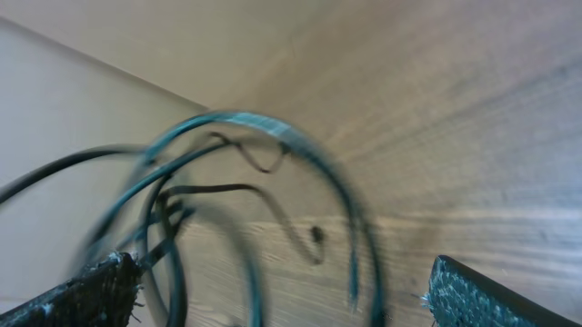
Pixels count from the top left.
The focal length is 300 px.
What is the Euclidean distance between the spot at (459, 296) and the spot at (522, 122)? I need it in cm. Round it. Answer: Approximately 21 cm
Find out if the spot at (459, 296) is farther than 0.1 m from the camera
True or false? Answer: False
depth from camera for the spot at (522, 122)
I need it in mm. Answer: Approximately 228 mm
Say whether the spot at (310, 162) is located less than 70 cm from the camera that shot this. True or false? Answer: True
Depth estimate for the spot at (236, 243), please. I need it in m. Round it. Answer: Approximately 0.55 m
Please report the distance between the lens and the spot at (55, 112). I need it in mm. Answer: Approximately 762 mm
